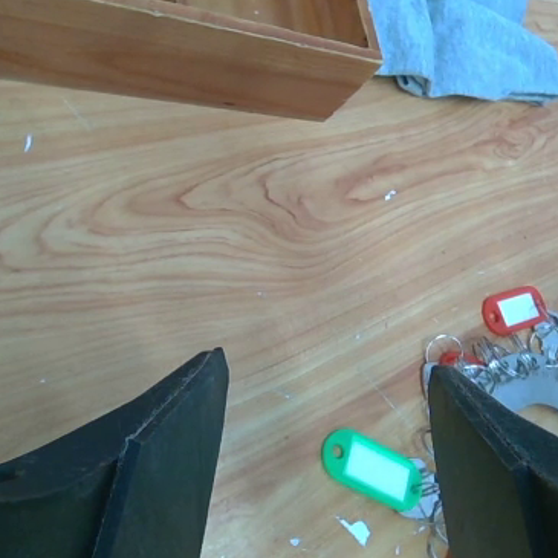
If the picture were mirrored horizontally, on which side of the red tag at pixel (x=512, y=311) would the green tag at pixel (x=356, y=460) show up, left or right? Right
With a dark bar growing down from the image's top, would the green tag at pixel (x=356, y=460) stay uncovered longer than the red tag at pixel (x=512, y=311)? Yes
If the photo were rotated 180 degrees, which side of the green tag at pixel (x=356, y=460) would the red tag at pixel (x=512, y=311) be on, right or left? Left
